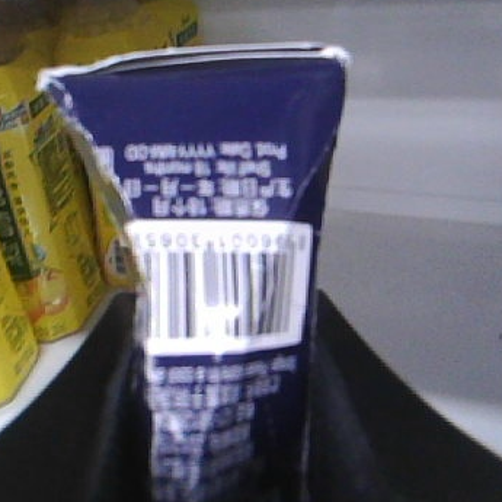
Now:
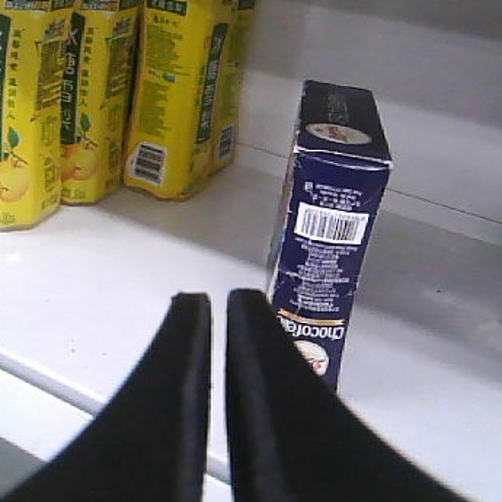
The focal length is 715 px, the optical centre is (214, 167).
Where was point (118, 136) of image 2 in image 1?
[84, 243]
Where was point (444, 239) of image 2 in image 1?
[488, 239]
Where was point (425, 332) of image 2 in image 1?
out of view
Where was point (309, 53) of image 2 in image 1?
hidden
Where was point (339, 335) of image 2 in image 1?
out of view
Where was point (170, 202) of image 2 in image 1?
hidden
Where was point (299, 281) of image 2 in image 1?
hidden
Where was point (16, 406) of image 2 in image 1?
out of view
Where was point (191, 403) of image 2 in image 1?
on the gripper
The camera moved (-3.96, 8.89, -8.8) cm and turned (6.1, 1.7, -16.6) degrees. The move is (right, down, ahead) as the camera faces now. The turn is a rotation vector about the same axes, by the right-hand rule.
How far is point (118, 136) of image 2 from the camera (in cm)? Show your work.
Same point in image 1: (84, 243)
Lens distortion: small
Corrected for the turn = (84, 243) rotated by (-6.1, -1.7, 16.6) degrees = (32, 276)
Disparity in y = 276 - 136 = 140 px
Pixels from centre = 276 - 167 = 109 px
Depth = (focal length * move down - pixels from centre * move ahead) / disparity = (715 * 8.89 - 109 * (-8.8)) / 140 = (6356.35 - (-959.2)) / 140 = 7315.55 / 140 = 52.3 cm
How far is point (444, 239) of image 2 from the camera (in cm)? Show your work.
Same point in image 1: (488, 239)
Lens distortion: small
Corrected for the turn = (488, 239) rotated by (-6.1, -1.7, 16.6) degrees = (427, 389)
Disparity in y = 389 - 239 = 150 px
Pixels from centre = 389 - 167 = 222 px
Depth = (focal length * move down - pixels from centre * move ahead) / disparity = (715 * 8.89 - 222 * (-8.8)) / 150 = (6356.35 - (-1953.6)) / 150 = 8309.95 / 150 = 55.4 cm
